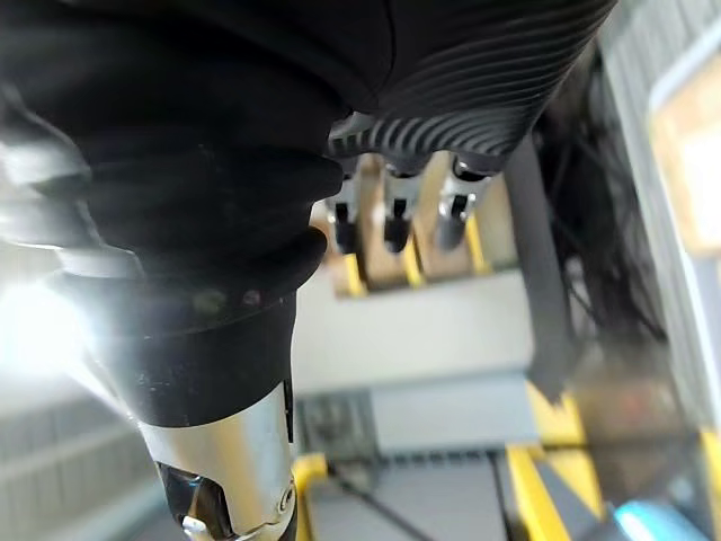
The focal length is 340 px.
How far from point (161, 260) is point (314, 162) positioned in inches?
1.20

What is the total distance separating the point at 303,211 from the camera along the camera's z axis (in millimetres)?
64

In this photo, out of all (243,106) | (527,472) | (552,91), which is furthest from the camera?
(527,472)

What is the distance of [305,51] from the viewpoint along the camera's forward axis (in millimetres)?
48

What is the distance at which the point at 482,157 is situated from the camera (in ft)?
0.332

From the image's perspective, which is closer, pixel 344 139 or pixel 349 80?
pixel 349 80

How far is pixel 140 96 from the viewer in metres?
0.041

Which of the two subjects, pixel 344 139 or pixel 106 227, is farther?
pixel 344 139

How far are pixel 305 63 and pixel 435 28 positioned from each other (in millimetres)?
21

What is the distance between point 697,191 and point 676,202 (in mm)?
34

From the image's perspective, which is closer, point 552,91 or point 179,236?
point 179,236

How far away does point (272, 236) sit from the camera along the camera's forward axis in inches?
2.37

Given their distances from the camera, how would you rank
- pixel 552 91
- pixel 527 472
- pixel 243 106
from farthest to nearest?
1. pixel 527 472
2. pixel 552 91
3. pixel 243 106

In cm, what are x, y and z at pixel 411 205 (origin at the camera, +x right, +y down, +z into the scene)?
(2.8, -3.9, 16.5)

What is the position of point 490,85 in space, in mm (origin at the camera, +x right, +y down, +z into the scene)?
(27, -39, 66)

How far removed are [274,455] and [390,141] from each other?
82mm

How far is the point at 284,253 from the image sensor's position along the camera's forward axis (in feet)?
0.208

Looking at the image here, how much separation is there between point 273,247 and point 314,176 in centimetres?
1.5

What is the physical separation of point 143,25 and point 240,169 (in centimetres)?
1.9

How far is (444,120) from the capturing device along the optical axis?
79mm

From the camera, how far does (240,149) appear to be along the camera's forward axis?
0.163 feet

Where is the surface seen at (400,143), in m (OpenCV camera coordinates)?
(0.012, -0.037, 0.088)

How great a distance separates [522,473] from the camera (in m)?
0.930
